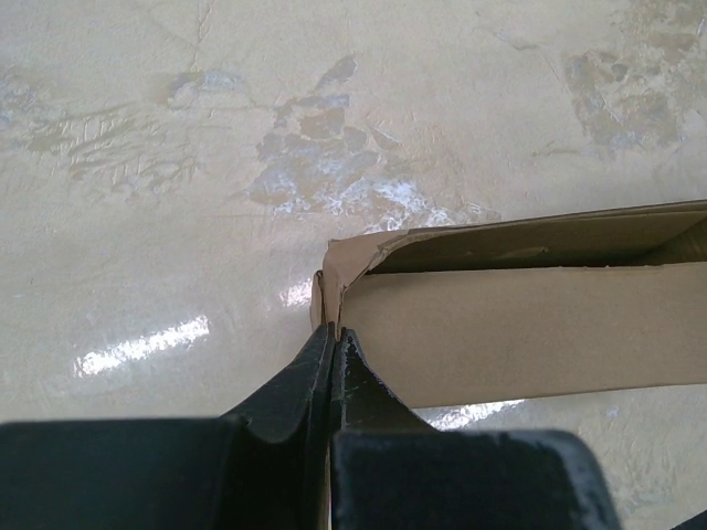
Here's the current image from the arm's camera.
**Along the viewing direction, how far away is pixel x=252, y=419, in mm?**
75 mm

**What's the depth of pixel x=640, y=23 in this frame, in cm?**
31.3 cm

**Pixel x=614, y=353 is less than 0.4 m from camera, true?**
Yes

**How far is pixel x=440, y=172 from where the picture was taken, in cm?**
27.1 cm

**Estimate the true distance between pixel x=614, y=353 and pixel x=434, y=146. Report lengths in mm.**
164 mm

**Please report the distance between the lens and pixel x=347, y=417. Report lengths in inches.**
3.0 in

